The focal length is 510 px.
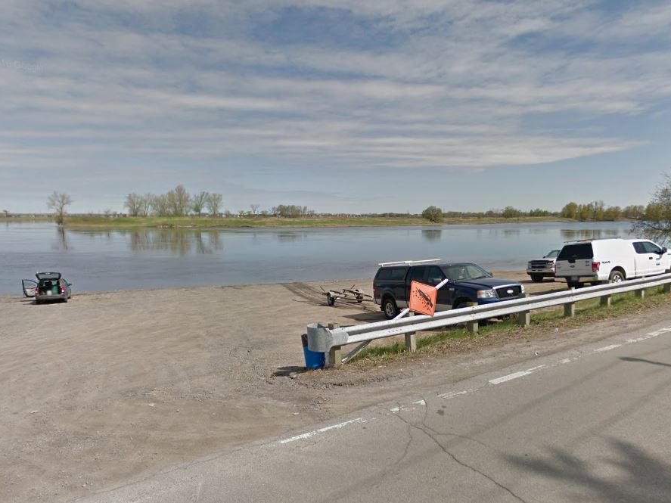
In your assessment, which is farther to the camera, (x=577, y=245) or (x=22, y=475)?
(x=577, y=245)

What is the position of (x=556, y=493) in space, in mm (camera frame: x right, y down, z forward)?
(1714, 1890, 4068)

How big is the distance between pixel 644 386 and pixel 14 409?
28.5 ft

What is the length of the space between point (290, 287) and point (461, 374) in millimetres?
23986

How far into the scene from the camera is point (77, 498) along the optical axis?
425 cm

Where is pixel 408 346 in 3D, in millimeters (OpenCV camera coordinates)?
(1291, 1687, 9106)

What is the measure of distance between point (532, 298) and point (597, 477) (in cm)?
730

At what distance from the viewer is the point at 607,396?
20.6 ft

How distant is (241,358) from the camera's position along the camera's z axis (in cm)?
1061

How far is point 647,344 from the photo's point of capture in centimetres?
906

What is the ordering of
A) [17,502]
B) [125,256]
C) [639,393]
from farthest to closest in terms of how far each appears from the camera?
[125,256] → [639,393] → [17,502]

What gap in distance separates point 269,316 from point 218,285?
57.8 ft

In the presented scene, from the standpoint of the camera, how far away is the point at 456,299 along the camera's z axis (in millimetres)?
13633

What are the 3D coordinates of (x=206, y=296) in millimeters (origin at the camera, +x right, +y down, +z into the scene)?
(-6871, 2432, 26551)

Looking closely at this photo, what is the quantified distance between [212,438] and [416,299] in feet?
17.4

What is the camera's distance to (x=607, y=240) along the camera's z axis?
1976 centimetres

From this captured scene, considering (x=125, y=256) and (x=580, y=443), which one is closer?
(x=580, y=443)

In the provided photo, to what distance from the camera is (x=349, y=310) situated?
20.4 metres

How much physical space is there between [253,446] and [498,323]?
8109mm

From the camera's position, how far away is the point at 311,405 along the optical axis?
652 centimetres

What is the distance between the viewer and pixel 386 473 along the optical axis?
14.8ft

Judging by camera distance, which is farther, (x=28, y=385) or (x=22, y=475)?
(x=28, y=385)

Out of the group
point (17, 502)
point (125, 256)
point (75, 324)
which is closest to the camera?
point (17, 502)
